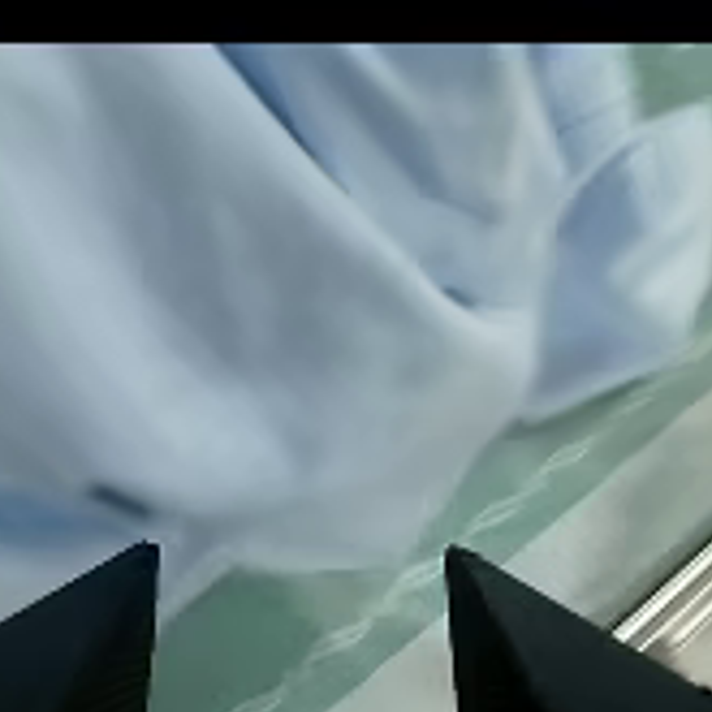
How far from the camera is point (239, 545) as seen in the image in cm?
29.8

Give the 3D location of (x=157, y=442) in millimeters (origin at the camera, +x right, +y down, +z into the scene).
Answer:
(-54, 24, 282)

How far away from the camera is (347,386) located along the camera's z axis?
0.311m

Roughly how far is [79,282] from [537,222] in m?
0.152

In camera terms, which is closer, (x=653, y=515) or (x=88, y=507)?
(x=88, y=507)

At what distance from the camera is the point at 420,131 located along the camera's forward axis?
0.315 metres

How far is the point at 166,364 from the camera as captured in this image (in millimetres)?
281

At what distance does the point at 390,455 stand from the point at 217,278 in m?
0.080

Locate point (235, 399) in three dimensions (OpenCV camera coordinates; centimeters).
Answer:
(-3.4, 1.2, 29.3)

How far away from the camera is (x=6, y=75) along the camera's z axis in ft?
0.831

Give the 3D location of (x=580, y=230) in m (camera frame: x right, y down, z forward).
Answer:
(0.075, -0.042, 0.352)

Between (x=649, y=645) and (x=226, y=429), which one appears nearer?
(x=226, y=429)

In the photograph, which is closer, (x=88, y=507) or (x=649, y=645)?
(x=88, y=507)

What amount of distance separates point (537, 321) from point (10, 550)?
0.182 meters

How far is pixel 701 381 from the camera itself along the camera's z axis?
0.389m

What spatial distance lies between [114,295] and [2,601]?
0.280ft

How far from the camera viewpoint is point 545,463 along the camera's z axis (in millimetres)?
354

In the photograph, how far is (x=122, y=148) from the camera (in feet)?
0.885

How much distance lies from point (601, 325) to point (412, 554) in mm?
104

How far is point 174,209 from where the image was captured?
0.278 m

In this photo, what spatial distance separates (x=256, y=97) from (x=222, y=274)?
49mm
